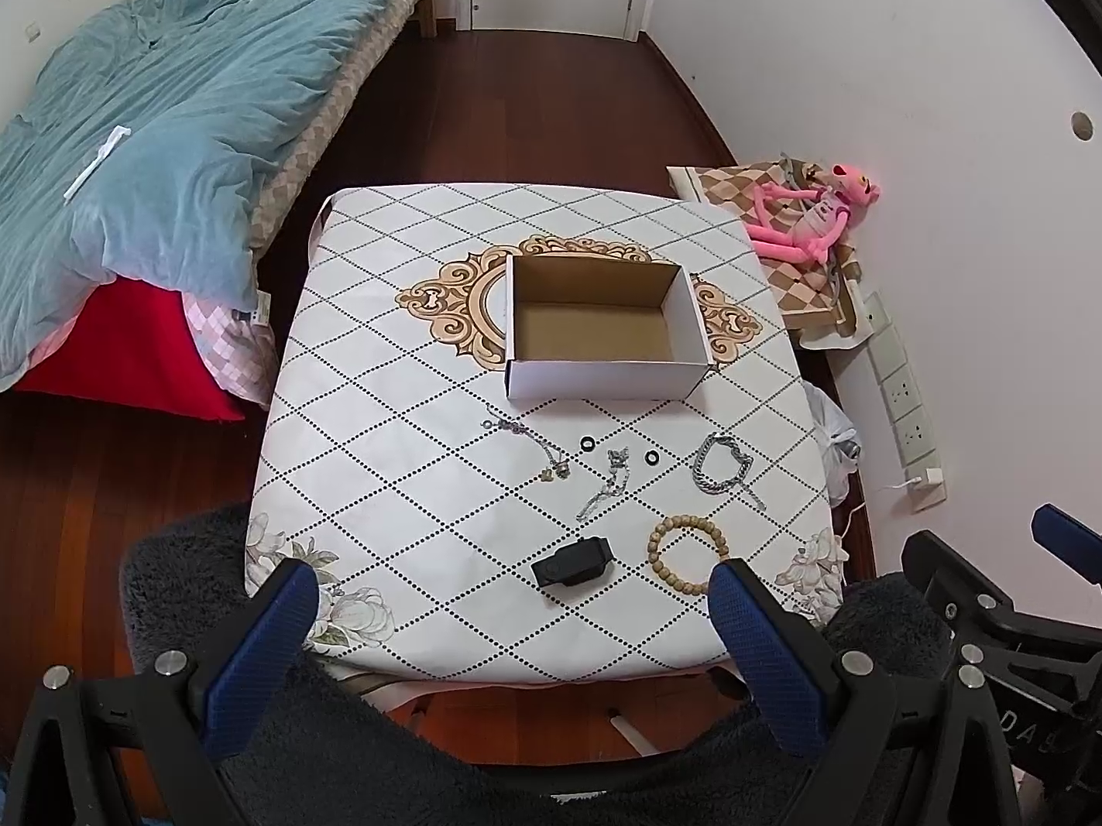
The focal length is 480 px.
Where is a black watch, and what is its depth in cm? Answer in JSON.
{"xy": [573, 563], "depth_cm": 34.7}
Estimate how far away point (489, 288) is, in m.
0.501
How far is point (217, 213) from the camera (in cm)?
43.1
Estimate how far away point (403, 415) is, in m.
0.435
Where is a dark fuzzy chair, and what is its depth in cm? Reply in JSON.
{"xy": [430, 772], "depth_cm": 27.9}
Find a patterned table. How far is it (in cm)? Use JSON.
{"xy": [383, 440], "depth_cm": 42.4}
